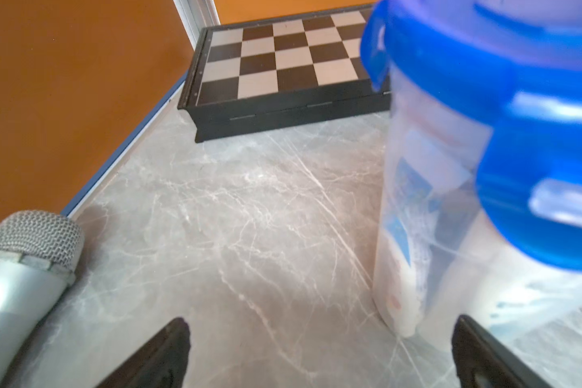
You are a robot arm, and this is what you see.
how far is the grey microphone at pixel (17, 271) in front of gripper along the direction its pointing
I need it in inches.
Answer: Around 1.8 inches
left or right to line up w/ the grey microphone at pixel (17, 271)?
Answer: Left
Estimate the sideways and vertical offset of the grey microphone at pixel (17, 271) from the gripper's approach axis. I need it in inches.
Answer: Left: 6.5 inches, down: 0.8 inches
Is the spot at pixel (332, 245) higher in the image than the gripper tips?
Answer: Yes
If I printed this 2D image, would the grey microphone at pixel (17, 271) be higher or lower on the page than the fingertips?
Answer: Higher
